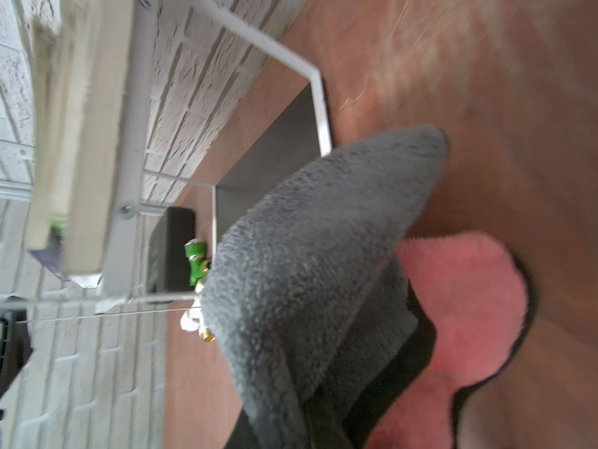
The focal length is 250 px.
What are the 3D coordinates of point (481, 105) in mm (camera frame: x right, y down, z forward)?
(108, -66, 153)

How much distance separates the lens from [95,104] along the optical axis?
0.13 m

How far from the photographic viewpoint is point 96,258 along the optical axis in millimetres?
116

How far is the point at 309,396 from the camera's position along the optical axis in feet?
0.24

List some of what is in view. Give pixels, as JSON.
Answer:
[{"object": "cloth", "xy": [311, 253]}]

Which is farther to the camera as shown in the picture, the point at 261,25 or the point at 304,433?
the point at 261,25

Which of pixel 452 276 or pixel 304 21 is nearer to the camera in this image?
pixel 452 276

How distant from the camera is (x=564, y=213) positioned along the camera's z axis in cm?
12.3

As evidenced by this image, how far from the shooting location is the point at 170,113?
19.31 inches

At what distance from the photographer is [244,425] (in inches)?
2.50

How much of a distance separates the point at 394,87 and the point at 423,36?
3.4 centimetres

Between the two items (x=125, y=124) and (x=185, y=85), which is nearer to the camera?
(x=125, y=124)

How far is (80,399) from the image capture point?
2.168ft

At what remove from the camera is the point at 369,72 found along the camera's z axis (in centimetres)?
21.9

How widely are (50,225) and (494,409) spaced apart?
0.25 metres

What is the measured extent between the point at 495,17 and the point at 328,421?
21.1cm

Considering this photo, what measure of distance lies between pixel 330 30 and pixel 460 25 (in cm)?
14.1

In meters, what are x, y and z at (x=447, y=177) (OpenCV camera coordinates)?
(0.095, -0.028, 0.165)
